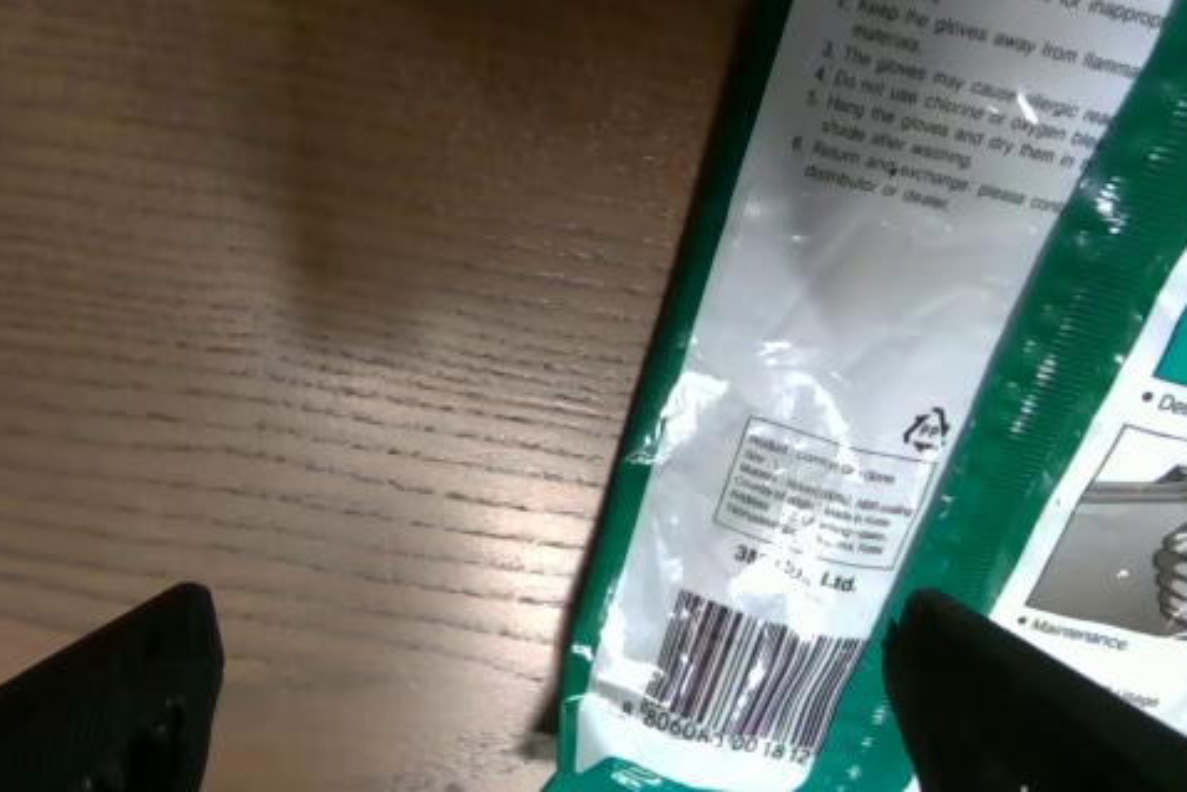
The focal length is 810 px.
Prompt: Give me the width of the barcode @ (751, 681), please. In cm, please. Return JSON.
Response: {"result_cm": 3.4}

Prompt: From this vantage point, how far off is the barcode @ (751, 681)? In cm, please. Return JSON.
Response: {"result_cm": 15.2}

